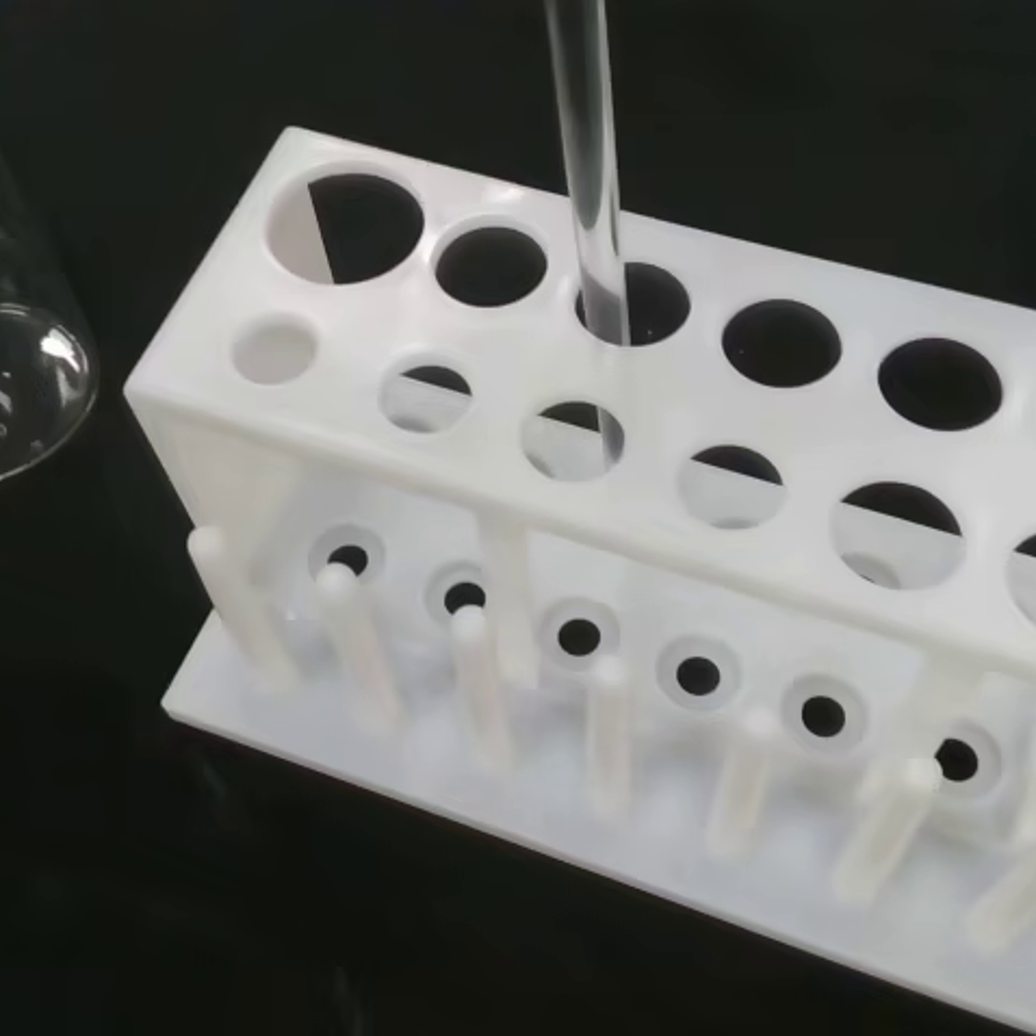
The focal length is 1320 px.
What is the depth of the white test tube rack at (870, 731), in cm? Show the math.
Real size ≈ 13.1 cm
Edge pixels: (625, 881), (781, 252)
Size in pixels = √((781 - 625)² + (881 - 252)²) = 648 px
Distance = focal length · real size / size in pixels = 1320 · 13.1 / 648 = 26.7 cm
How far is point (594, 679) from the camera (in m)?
0.239
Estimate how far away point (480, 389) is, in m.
0.237
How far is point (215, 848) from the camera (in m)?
0.287
